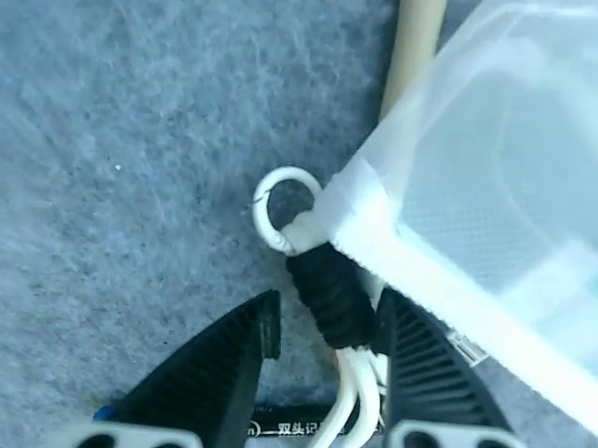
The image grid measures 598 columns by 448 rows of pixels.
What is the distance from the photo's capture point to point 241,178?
4.79 inches

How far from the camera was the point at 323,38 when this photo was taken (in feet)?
0.351

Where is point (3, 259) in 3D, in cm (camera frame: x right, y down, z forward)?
(-9.7, 1.1, 13.3)

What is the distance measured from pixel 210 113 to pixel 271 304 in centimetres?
5.5

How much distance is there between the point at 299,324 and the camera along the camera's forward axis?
5.55 inches

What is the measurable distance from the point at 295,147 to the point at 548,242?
81 millimetres

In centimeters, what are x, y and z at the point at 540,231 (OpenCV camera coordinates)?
(6.9, 0.2, 12.6)

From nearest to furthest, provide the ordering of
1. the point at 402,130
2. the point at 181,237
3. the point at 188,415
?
the point at 188,415, the point at 402,130, the point at 181,237

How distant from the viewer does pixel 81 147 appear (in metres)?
0.119

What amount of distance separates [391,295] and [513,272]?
43mm

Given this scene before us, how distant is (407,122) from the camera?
4.20 inches

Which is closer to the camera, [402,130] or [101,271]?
[402,130]

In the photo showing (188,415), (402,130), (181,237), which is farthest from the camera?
(181,237)

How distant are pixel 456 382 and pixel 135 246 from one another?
0.323 feet

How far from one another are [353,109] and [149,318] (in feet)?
0.310

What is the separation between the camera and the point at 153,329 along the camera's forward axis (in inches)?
5.64

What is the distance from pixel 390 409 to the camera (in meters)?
0.082

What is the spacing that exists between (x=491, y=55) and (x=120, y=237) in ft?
0.383

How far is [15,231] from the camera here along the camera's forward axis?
12.9cm

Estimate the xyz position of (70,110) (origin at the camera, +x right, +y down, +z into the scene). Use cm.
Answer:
(-6.5, -3.1, 11.5)

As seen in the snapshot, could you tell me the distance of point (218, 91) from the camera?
11.2 cm

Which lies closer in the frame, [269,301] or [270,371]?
[269,301]
